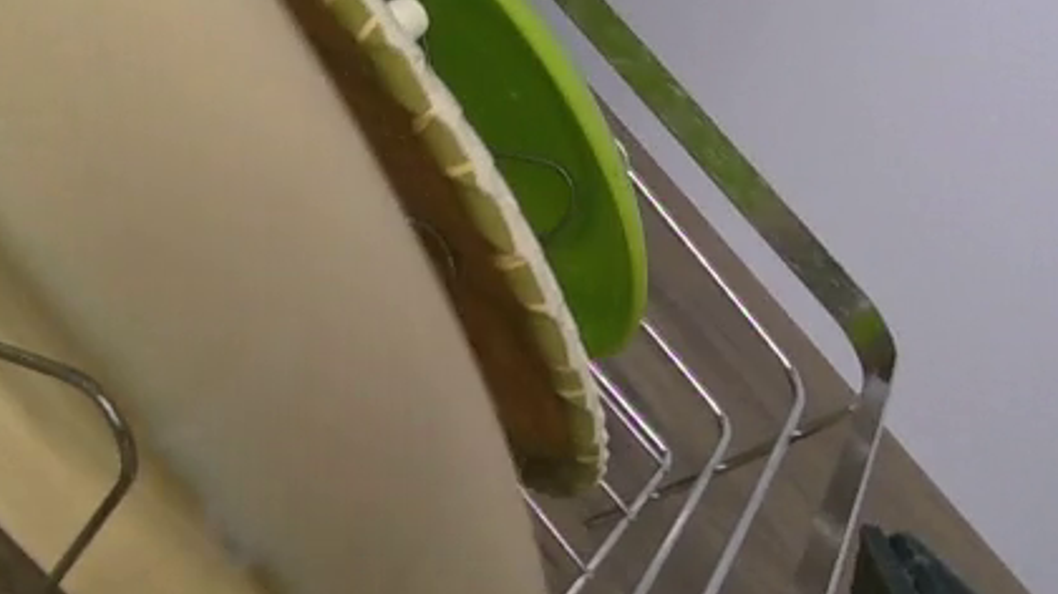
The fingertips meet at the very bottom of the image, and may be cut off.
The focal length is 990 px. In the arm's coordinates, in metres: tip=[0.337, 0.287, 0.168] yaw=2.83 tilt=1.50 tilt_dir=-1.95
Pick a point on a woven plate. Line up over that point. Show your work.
Woven plate: pixel (442, 172)
Going straight down, the gripper lands: below the picture
Offset right in the picture ≈ -0.039 m
Offset up in the picture ≈ 0.033 m
Picture right, in the arm's axes = (cos(yaw), sin(yaw)) = (cos(2.83), sin(2.83)) = (-0.952, 0.307)
Picture up, in the arm's axes = (-sin(yaw), cos(yaw)) = (-0.307, -0.952)
Move = offset right · picture right + offset up · picture up = -0.039 · (-0.952, 0.307) + 0.033 · (-0.307, -0.952) = (0.027, -0.043) m
Target = tip + move = (0.337, 0.287) + (0.027, -0.043) = (0.364, 0.244) m
Distance to move = √(0.027² + (-0.043)²) = 0.051 m
Lined up before the move (within 0.02 m)? 0.051 ≥ 0.02, so no
